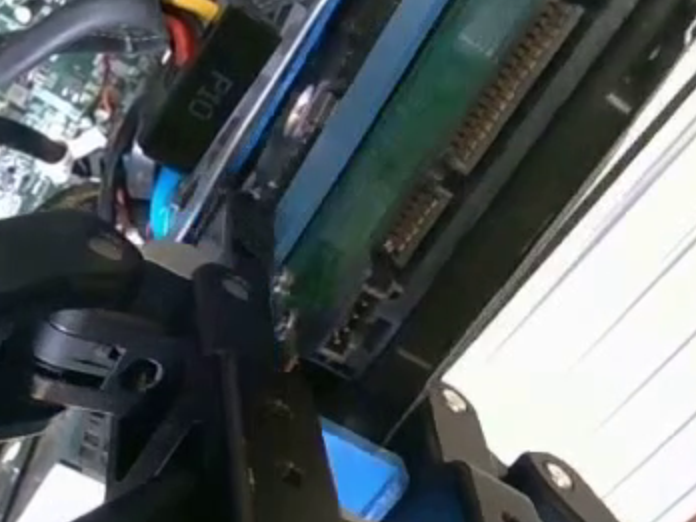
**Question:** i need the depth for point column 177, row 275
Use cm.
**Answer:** 11.4 cm

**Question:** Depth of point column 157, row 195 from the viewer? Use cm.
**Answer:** 23.1 cm

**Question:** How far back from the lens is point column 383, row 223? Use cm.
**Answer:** 11.4 cm

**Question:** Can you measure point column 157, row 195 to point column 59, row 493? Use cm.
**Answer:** 9.0 cm

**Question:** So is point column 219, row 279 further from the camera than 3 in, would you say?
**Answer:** yes

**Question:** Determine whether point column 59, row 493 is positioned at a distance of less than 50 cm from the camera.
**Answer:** yes

